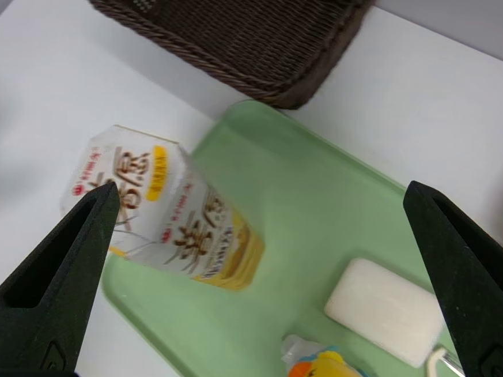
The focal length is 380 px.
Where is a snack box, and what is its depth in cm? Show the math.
Position in the image: (167, 225)
Opposite edges: (146, 265), (190, 160)
Size in the image = √((190 − 146)² + (265 − 160)²) = 114 px
True size ≈ 5.6 cm
Depth = focal length × true size / size in the image = 380 × 5.6 / 114 = 18.7 cm
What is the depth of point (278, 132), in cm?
40.0
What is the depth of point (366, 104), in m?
0.386
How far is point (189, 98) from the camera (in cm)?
44.3
